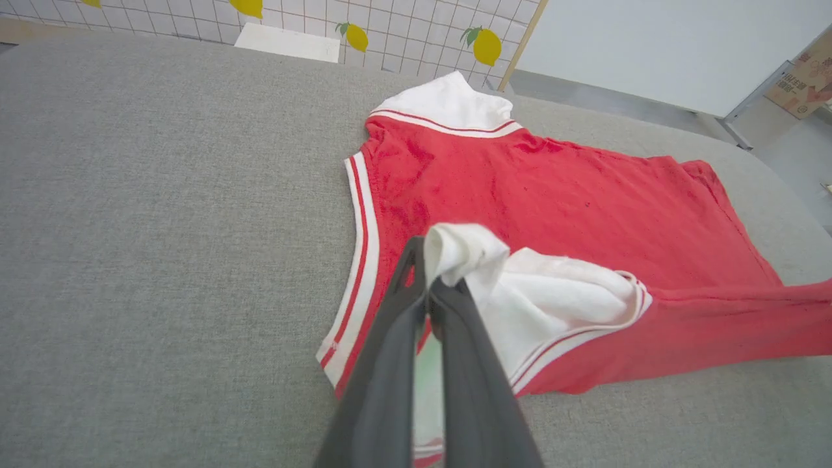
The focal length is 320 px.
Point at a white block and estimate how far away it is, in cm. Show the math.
Position in the image: (286, 43)
Opposite edges: (240, 34), (339, 51)
Size in the image = sqrt((339 - 240)^2 + (51 - 34)^2) = 100 px
True size ≈ 22.4 cm
Distance = focal length * true size / size in the image = 320 * 22.4 / 100 = 71.7 cm
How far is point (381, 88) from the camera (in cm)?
33.9
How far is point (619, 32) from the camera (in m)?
1.010
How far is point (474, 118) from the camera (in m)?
0.332
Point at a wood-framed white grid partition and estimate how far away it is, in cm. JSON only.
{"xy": [416, 26], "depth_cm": 77.7}
